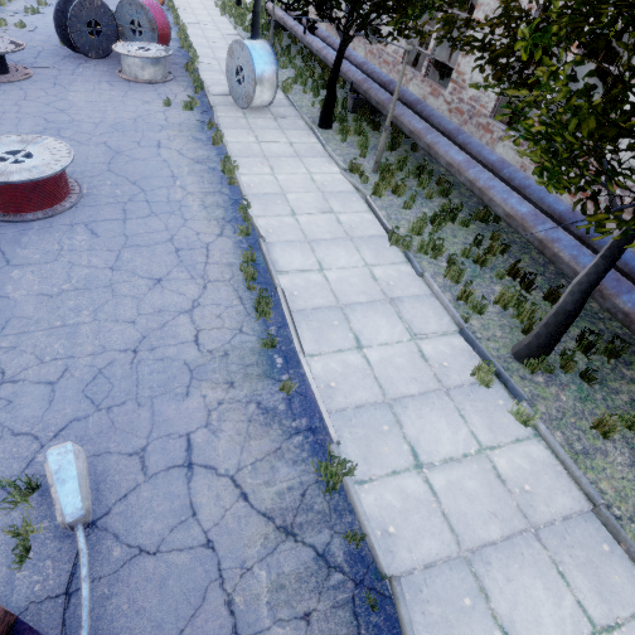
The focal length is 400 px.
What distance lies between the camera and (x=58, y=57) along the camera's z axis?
46.9ft

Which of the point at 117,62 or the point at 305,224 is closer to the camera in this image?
the point at 305,224

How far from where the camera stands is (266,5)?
75.1 feet

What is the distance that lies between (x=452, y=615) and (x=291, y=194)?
8.38m

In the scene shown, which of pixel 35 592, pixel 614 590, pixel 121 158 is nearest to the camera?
pixel 35 592

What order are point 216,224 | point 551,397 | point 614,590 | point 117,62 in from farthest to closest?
point 117,62
point 216,224
point 551,397
point 614,590

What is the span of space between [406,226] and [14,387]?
8205 millimetres

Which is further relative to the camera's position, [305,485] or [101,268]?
[101,268]

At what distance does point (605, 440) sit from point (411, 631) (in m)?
4.15

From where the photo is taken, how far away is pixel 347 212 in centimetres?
969

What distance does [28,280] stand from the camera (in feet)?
21.4

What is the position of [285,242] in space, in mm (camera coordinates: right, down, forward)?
(-694, -1609, 8366)

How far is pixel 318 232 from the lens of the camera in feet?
29.1

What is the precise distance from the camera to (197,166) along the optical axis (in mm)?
10078

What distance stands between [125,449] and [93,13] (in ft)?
55.2

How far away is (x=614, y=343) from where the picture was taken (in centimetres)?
745

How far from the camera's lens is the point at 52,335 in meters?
5.88

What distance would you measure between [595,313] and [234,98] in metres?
12.5

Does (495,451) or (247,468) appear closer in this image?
(247,468)

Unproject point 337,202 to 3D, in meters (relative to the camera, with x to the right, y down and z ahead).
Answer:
(0.47, -2.93, 9.94)

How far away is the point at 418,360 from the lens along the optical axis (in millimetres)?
6795

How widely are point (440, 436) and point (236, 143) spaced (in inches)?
382

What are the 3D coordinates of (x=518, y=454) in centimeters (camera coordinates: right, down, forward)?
(277, 186, 593)
